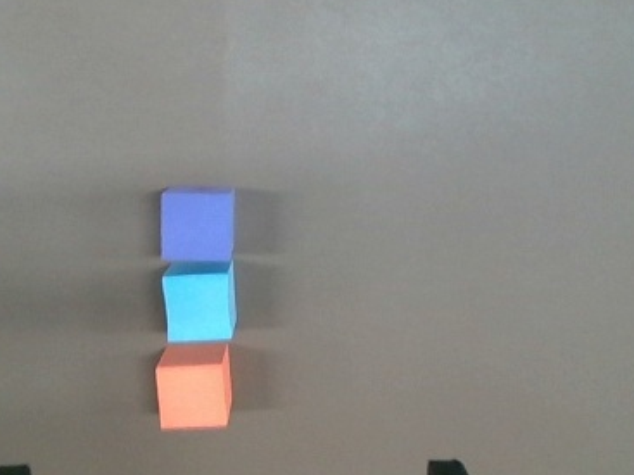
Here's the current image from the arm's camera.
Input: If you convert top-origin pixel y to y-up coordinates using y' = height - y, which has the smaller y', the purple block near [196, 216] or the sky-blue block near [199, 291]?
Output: the sky-blue block
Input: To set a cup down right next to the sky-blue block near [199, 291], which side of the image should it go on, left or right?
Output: left
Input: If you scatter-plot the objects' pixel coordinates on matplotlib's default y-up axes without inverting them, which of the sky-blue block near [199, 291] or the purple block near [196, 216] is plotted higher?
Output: the sky-blue block
